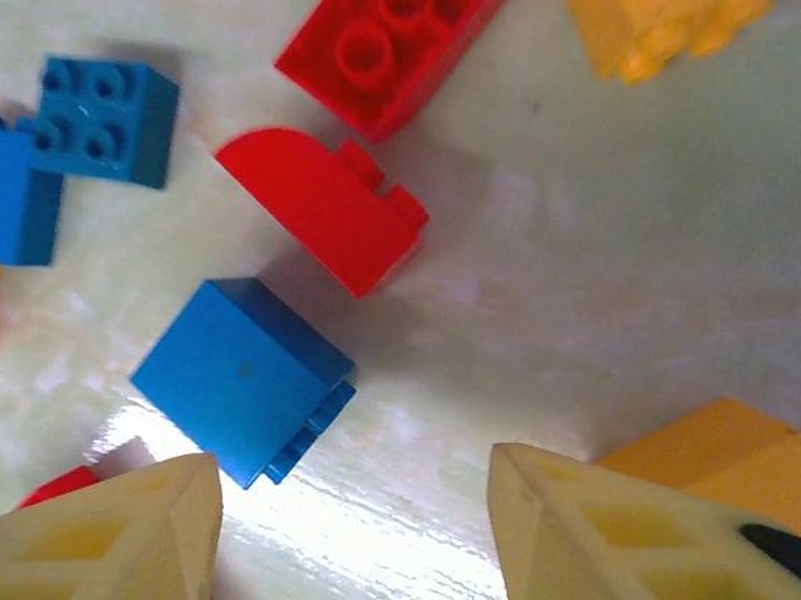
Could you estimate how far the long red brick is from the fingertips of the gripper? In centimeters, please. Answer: The gap is 10.7 cm.
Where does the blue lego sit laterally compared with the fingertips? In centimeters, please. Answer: 2.4 cm to the left or so.
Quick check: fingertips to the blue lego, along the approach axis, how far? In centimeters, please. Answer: Something like 3.6 cm.
